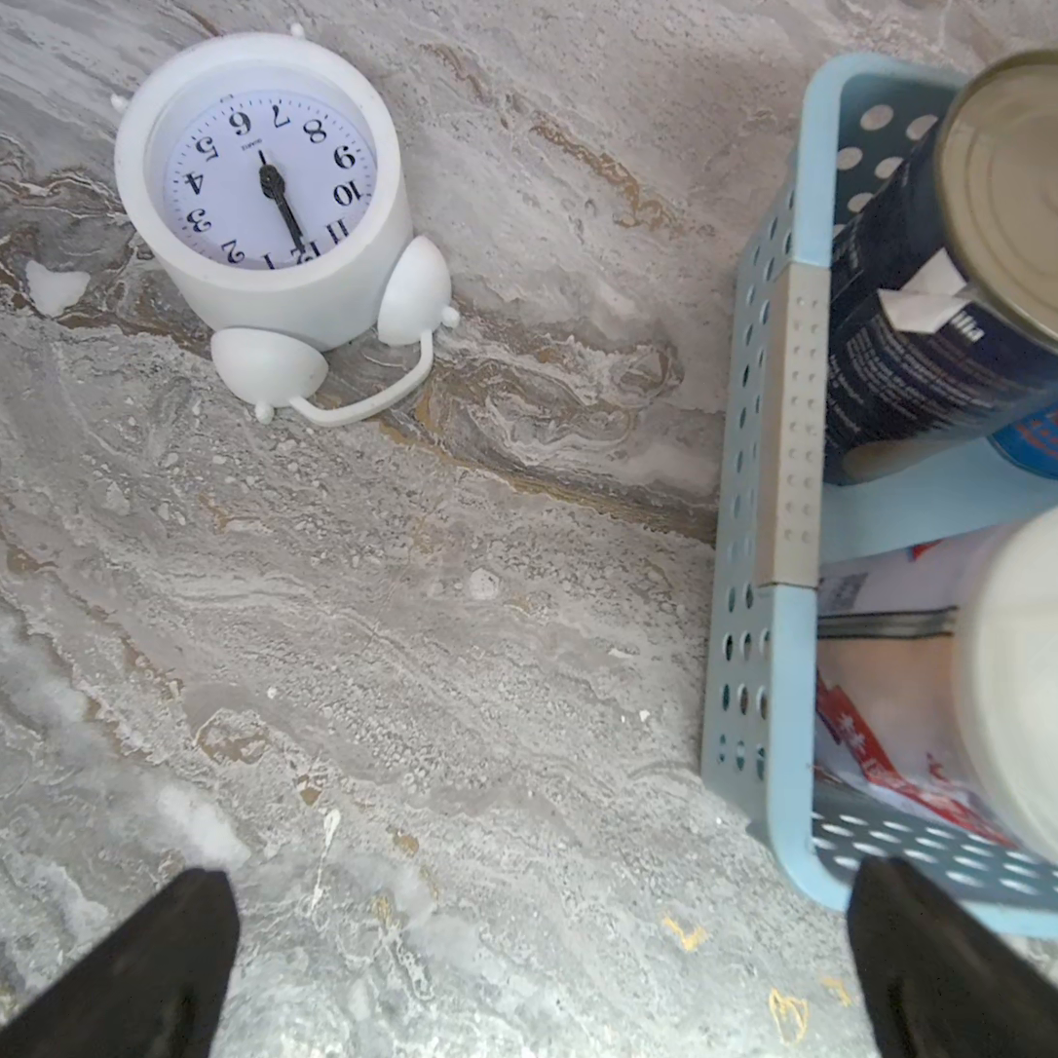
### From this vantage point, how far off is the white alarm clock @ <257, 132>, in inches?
Looks like 8.6 in.

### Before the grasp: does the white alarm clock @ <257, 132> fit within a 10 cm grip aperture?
yep

